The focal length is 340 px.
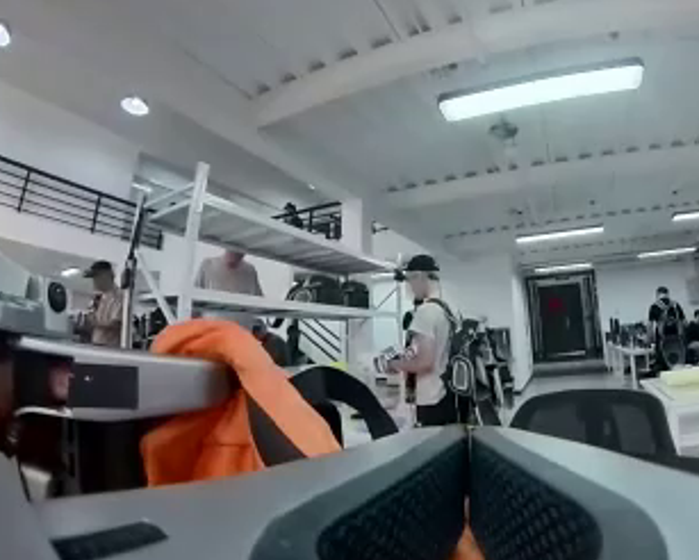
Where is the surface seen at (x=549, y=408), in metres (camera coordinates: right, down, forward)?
(0.393, 0.276, 0.600)

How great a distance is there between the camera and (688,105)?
1688 millimetres

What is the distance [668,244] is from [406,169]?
13.046ft

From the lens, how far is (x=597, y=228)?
145.06 inches

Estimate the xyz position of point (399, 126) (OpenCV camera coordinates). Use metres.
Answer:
(0.376, -1.314, 2.779)

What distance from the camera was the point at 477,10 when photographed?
4.929 feet

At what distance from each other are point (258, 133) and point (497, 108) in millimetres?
1814

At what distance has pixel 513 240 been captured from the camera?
445.3 centimetres

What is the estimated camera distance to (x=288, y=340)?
499.8 centimetres

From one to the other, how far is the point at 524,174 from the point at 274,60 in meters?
2.645

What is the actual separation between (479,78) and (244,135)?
1.775m

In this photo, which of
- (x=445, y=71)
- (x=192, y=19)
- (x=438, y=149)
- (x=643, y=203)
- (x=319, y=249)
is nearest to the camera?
(x=192, y=19)

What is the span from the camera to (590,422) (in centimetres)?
53.2

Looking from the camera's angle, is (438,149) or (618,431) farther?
(438,149)

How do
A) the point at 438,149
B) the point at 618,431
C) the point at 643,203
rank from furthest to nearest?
the point at 643,203 > the point at 438,149 > the point at 618,431

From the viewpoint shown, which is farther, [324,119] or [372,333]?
[372,333]

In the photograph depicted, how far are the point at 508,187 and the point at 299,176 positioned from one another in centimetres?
219.1

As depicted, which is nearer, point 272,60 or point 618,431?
point 618,431

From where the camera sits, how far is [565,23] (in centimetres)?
125.4

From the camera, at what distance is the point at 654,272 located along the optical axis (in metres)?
3.944

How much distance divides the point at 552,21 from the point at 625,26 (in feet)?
1.305

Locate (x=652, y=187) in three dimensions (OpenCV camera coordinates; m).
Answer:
(3.668, -1.165, 3.061)

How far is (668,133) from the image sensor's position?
2098 mm
